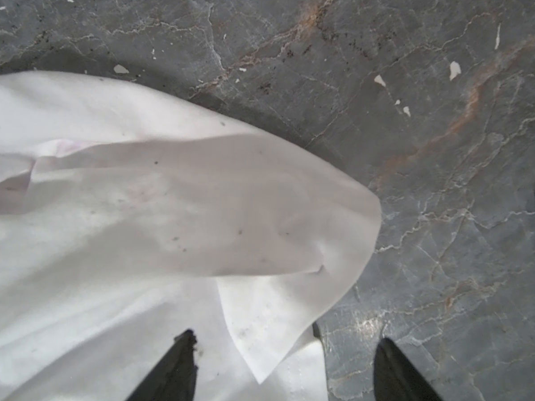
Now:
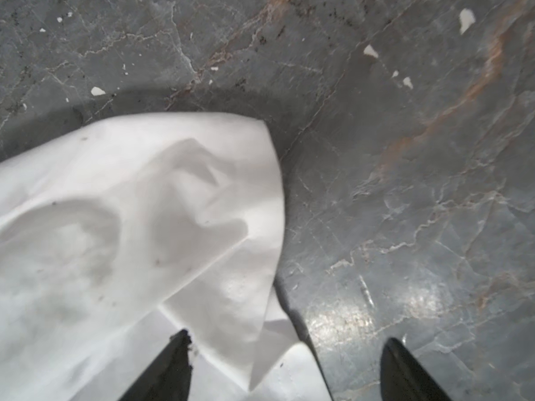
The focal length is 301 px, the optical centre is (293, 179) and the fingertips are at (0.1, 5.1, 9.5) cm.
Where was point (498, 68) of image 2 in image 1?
[475, 111]
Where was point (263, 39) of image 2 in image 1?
[290, 52]
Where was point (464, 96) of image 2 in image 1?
[448, 129]
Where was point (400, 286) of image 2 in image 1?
[385, 283]
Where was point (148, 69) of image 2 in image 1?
[177, 58]
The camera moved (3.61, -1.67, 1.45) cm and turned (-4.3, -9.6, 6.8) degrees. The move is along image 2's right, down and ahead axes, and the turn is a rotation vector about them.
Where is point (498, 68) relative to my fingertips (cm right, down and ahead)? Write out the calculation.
Match in image 1: (475, 111)
Lens distortion: small
With the camera's turn undone = (475, 111) rotated by (4.3, 9.6, -6.8) degrees = (545, 48)
Disparity in x = 545 - 498 = 47 px
Pixels from centre = 545 - 293 = 252 px
Depth = (focal length * move right - pixels from centre * move ahead) / disparity = (301 * 3.61 - 252 * 1.45) / 47 = (1086.61 - 365.4) / 47 = 721.21 / 47 = 15.3 cm
Right of the camera: about 10.5 cm
Down from the camera: about -5.3 cm
Offset = (right, down, depth) - fingertips = (10.5, -5.3, 15.3) - (0.1, 5.1, 9.5) = (10.4, -10.4, 5.8) cm
Between the fingers? no
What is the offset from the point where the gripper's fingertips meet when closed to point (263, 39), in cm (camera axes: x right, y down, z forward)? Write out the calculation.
Match in image 1: (290, 52)
Lens distortion: small
With the camera's turn undone = (290, 52) rotated by (4.3, 9.6, -6.8) degrees = (324, 22)
Disparity in x = 324 - 263 = 61 px
Pixels from centre = 324 - 293 = 31 px
Depth = (focal length * move right - pixels from centre * move ahead) / disparity = (301 * 3.61 - 31 * 1.45) / 61 = (1086.61 - 44.95) / 61 = 1041.66 / 61 = 17.1 cm
Right of the camera: about -1.7 cm
Down from the camera: about -7.5 cm
Offset = (right, down, depth) - fingertips = (-1.7, -7.5, 17.1) - (0.1, 5.1, 9.5) = (-1.8, -12.6, 7.6) cm
Between the fingers? no
